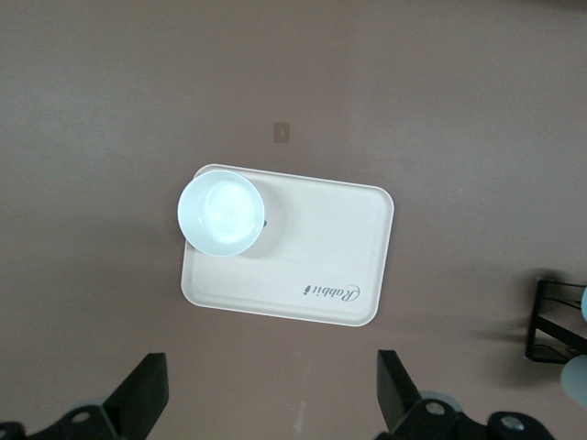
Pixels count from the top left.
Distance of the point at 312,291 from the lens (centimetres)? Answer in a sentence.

Relative to the camera, the point at 312,291 sits at a depth of 55.6 centimetres.

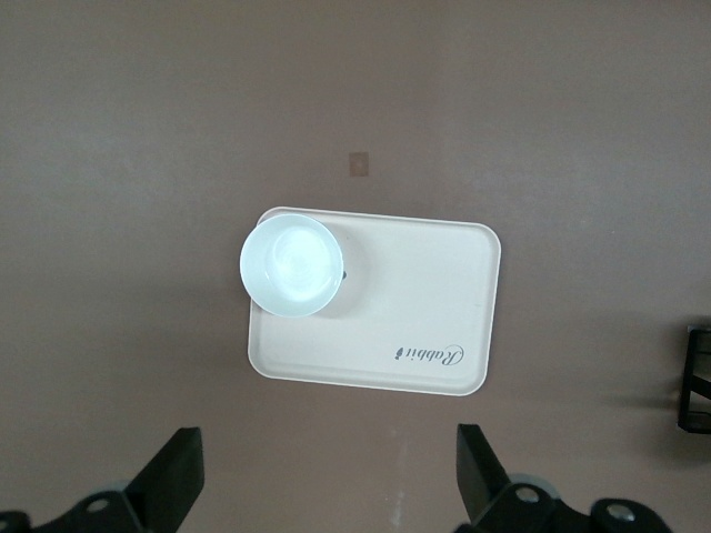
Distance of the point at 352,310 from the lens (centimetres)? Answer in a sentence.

Relative to the camera, the point at 352,310 sits at a depth of 55.1 centimetres.

